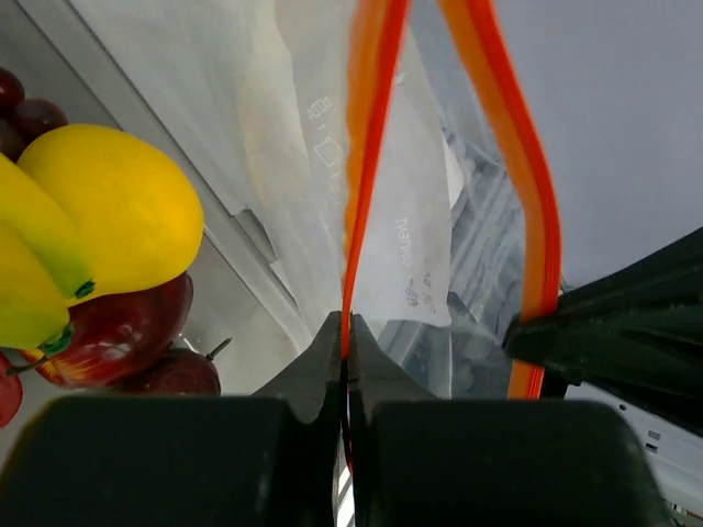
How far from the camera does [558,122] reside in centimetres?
50.2

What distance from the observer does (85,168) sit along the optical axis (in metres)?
0.157

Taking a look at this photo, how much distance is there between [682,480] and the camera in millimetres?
313

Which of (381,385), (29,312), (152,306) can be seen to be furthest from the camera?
(152,306)

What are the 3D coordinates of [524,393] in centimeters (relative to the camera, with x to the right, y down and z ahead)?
(6.3, 4.6, 15.6)

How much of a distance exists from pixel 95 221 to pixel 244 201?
0.083 m

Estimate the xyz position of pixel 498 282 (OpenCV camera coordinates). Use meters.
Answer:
(0.194, 0.020, 0.573)

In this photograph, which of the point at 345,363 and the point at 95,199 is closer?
the point at 345,363

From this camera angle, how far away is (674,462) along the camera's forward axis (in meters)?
0.320

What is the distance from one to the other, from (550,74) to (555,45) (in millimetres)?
32

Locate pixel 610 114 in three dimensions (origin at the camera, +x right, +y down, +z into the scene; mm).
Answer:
(281, -167, 464)

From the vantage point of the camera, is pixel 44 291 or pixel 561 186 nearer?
pixel 44 291

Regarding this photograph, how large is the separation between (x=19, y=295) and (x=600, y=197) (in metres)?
0.615

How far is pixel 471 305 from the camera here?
536 millimetres

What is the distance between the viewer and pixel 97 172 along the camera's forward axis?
158 millimetres

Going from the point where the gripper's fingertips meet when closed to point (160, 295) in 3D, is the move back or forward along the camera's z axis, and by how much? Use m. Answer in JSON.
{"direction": "forward", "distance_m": 0.071}

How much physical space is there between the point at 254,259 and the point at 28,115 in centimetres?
11.8

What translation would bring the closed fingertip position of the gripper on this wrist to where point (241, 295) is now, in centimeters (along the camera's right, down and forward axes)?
(-8.1, 0.2, 16.6)

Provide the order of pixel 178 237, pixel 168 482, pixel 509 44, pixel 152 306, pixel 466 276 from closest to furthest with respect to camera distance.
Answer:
1. pixel 168 482
2. pixel 178 237
3. pixel 152 306
4. pixel 509 44
5. pixel 466 276

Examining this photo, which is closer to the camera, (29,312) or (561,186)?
(29,312)

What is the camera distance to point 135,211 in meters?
0.164

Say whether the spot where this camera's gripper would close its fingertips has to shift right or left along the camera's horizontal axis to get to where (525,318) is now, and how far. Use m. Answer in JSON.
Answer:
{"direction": "right", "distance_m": 0.062}

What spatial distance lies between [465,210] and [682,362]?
40.4cm

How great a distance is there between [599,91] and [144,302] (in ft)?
1.579

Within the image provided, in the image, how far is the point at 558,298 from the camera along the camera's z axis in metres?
0.147

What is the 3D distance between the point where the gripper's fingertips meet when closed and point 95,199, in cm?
10.3

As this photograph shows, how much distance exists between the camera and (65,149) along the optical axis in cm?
16.0
